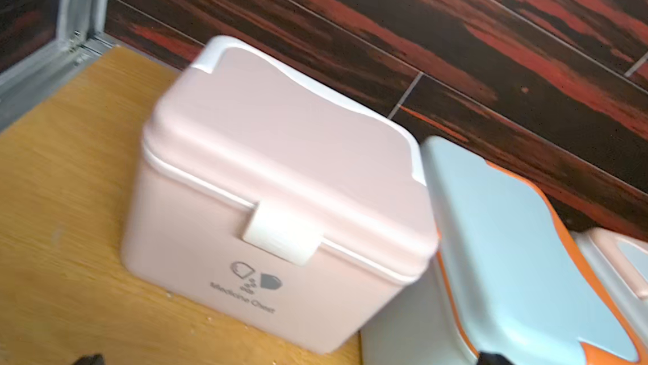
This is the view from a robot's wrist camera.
Can the hand, opened 0.064 m, get around the white latch? Write 1 for yes and 0 for no. Answer: 1
Work out how long the white latch is. Measure in m. Answer: 0.047 m
